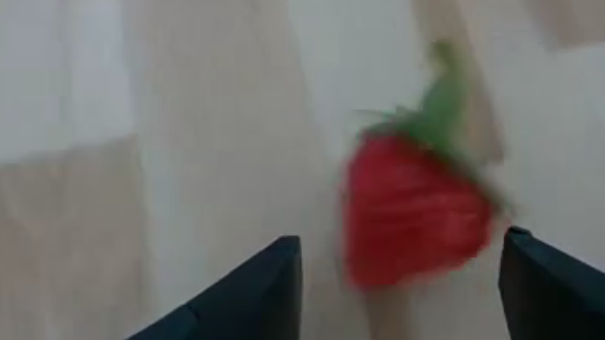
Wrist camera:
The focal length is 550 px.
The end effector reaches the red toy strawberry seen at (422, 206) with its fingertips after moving 0 centimetres right, 1 centimetre up and 0 centimetres forward.
